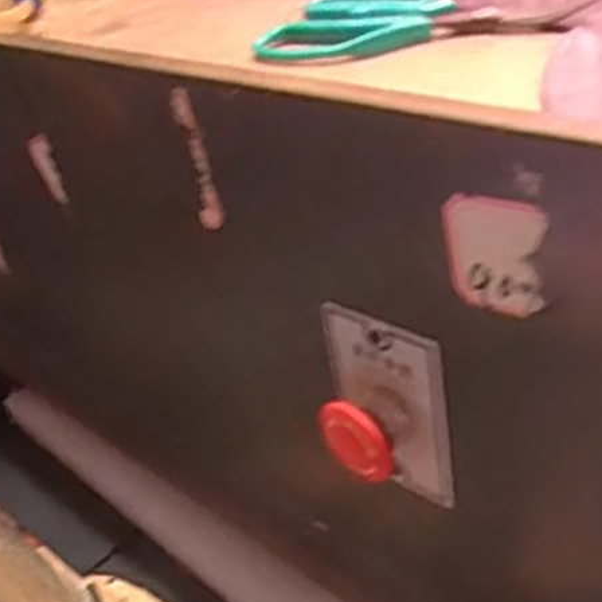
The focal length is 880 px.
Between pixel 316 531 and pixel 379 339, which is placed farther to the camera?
pixel 316 531

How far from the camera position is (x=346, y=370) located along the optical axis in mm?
396

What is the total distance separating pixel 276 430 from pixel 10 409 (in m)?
0.248

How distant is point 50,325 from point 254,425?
0.250m

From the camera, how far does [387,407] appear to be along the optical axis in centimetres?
38.4

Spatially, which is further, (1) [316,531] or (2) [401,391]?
(1) [316,531]

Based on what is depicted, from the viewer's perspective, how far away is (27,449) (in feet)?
2.308

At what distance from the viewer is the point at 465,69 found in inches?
15.70

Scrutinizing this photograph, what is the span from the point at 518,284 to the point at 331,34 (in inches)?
7.04

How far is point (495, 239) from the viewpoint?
0.983ft

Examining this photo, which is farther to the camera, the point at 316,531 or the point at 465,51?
the point at 316,531

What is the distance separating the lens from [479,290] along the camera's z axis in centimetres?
31.8

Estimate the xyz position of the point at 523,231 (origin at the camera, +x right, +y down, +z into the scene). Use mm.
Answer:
(73, -23, 291)

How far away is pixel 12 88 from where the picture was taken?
1.692 feet

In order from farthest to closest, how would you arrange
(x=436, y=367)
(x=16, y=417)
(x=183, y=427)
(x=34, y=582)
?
(x=16, y=417) → (x=183, y=427) → (x=34, y=582) → (x=436, y=367)

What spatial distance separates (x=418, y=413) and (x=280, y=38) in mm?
197

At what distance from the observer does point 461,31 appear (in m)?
0.409

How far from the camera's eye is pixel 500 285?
1.016 ft

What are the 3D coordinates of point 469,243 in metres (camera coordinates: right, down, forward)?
(0.058, -0.020, 0.306)

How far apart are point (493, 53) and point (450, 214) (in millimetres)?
127

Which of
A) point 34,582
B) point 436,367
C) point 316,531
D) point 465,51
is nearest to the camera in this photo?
point 436,367

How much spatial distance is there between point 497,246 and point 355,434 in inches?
4.32

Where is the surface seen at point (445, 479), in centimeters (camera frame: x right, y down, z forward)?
(6.4, 7.8, 39.0)
